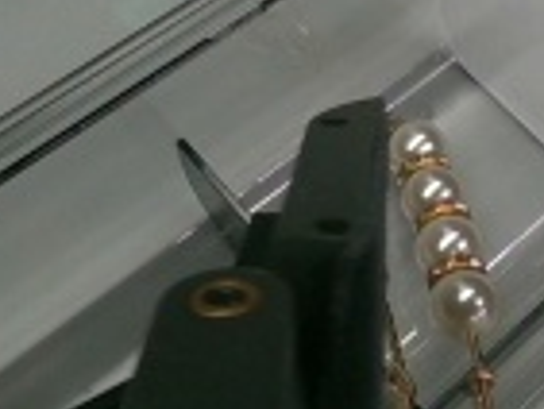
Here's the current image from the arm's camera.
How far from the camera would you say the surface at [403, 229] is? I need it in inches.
5.9
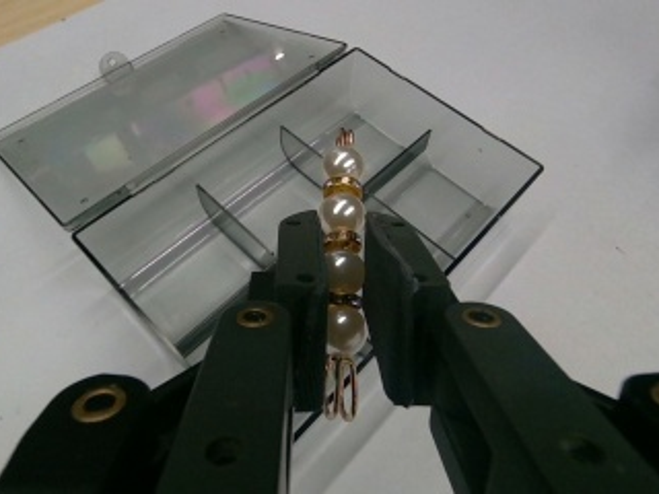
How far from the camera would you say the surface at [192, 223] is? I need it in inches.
9.2
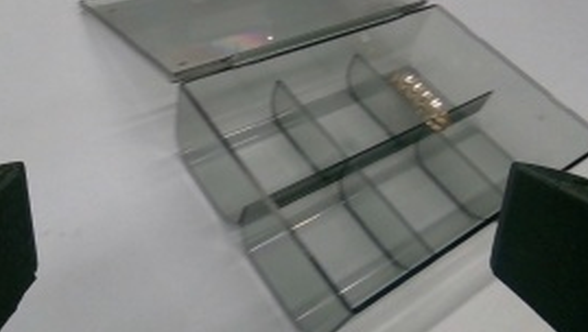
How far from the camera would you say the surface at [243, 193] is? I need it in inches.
7.8
